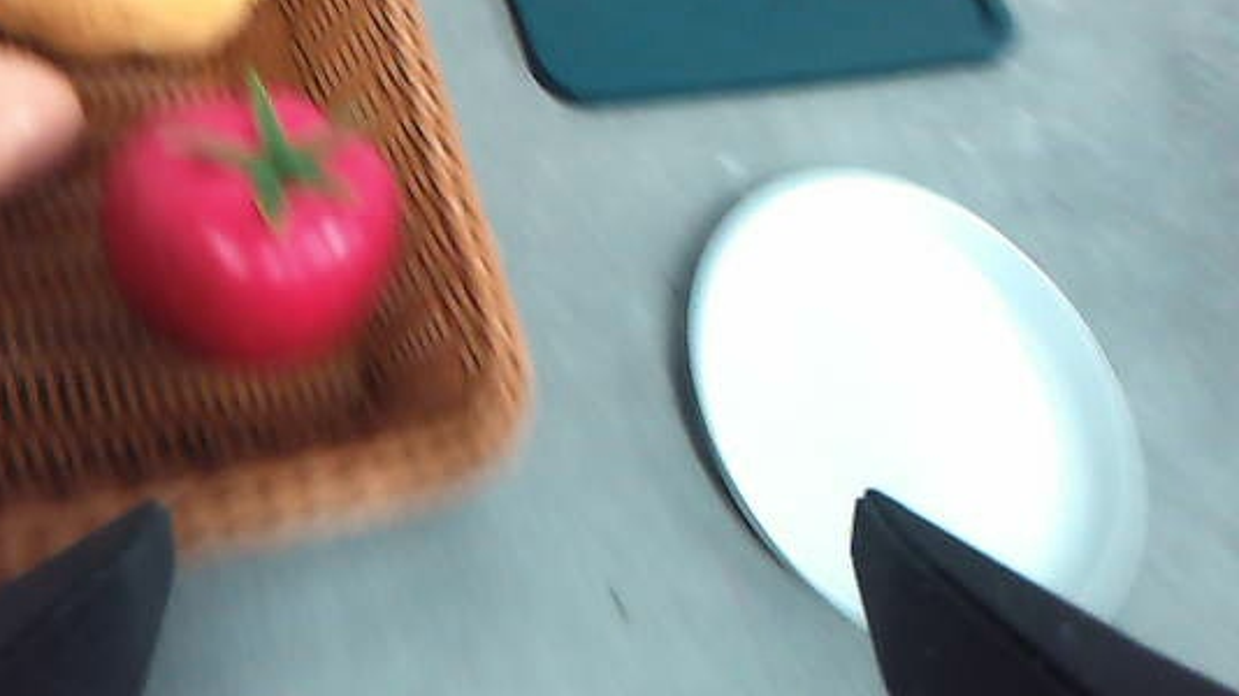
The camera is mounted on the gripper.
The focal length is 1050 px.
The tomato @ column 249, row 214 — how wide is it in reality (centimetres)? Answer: Probably around 8.2 centimetres.
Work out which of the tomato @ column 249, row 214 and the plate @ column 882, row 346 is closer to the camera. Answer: It looks like the tomato is nearer.
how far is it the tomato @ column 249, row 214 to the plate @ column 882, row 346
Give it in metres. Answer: About 0.265 metres apart.
